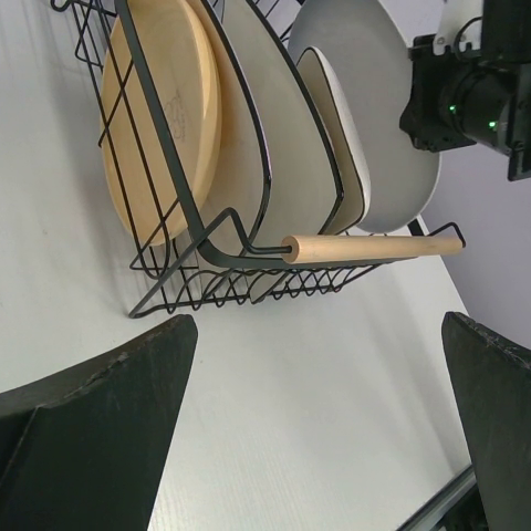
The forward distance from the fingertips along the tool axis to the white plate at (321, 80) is 10.0 inches.
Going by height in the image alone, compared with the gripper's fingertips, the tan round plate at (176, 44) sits higher.
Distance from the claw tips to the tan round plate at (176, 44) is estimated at 9.7 inches.
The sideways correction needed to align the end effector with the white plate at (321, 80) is 0.1 inches right.
